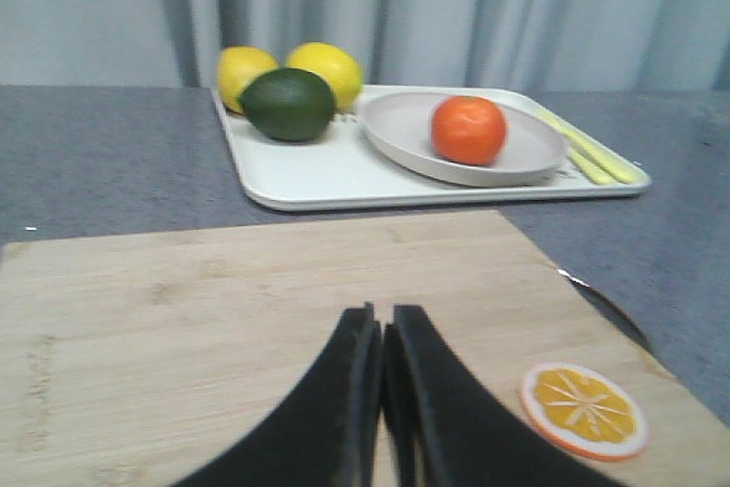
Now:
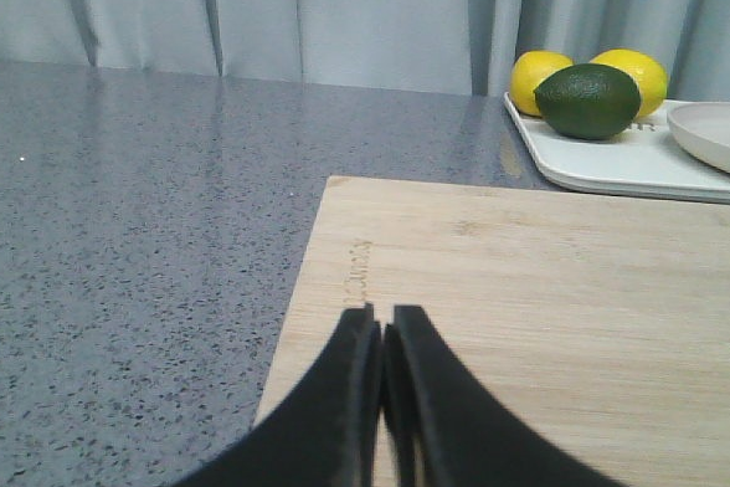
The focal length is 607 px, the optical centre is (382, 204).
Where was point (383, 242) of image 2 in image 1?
[67, 335]
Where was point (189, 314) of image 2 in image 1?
out of view
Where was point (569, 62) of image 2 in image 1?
[268, 62]
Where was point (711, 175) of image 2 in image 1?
[399, 174]
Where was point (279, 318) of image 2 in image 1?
out of view
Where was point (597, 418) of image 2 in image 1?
out of view
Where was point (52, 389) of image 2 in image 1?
out of view
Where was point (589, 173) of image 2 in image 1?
[292, 186]
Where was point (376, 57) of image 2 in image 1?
[64, 51]
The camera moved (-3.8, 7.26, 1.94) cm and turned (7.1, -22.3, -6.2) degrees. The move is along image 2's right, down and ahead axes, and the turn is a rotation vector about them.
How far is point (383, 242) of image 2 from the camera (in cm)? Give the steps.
In image 1: (67, 335)
Lens distortion: small
Corrected for the turn = (67, 335) rotated by (-7.1, 22.3, 6.2) degrees = (308, 377)
Parallax in y = 377 − 242 = 135 px
Pixels from centre = 377 − 204 = 173 px
Depth = (focal length × move down − pixels from centre × move ahead) / parallax = (607 × 7.26 − 173 × 1.94) / 135 = (4406.82 − 335.62) / 135 = 4071.2 / 135 = 30.2 cm
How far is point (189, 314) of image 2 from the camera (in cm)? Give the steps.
In image 1: out of view, so can't triangulate
Depth by eye ≈ 25.8 cm
